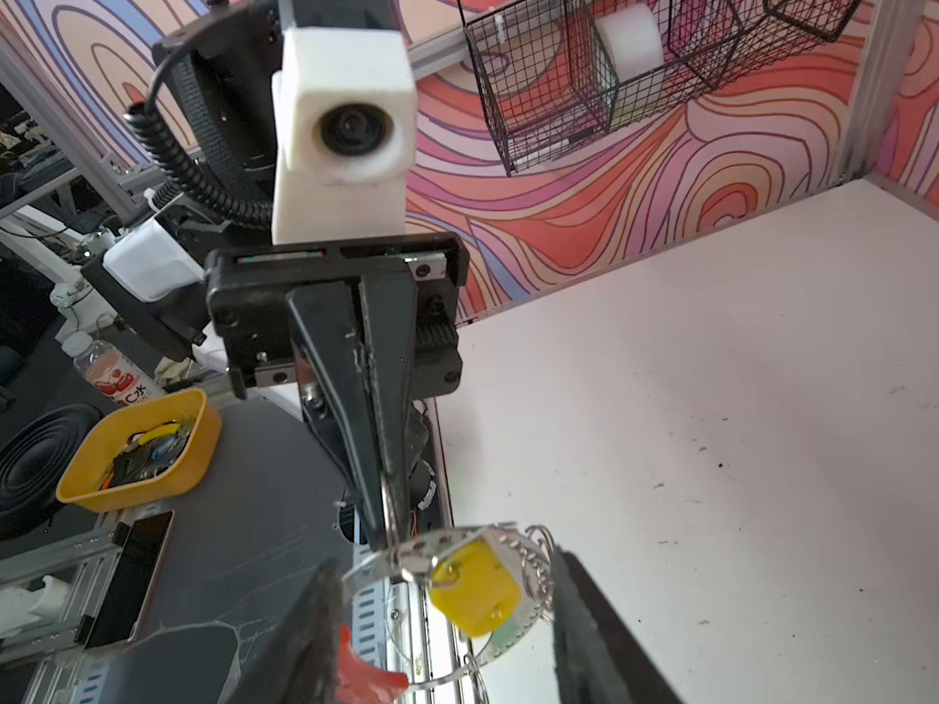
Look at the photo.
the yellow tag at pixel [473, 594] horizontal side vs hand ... Right
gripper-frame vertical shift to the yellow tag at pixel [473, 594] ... Down: 3.8cm
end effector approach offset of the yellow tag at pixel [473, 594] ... 2.2cm
